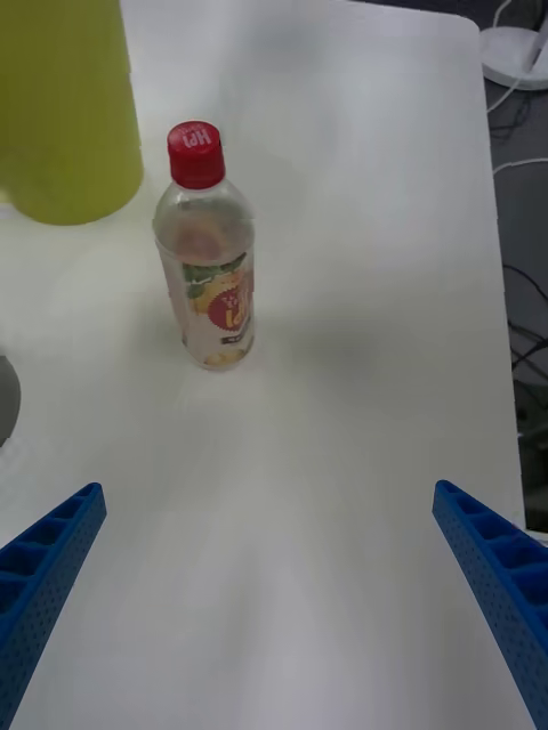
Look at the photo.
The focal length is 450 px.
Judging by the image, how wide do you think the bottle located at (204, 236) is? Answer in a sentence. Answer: Width-wise, the bottle located at (204, 236) comes in at 0.063 m.
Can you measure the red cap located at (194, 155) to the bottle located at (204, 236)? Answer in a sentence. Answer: The actual distance between the red cap located at (194, 155) and the bottle located at (204, 236) is close to 0.048 m.
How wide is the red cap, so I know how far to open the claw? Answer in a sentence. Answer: The true width of the red cap is 0.029 m.
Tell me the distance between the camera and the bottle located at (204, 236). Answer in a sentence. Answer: The camera sees the bottle located at (204, 236) at a depth of 0.275 m.
